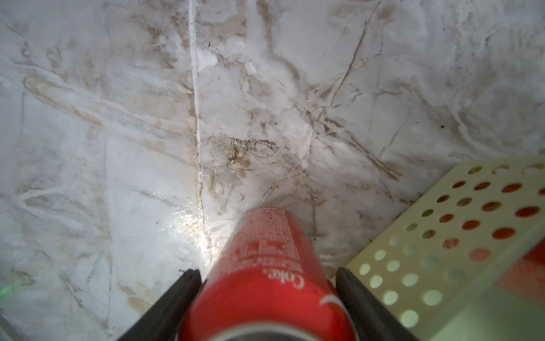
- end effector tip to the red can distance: 39 millimetres
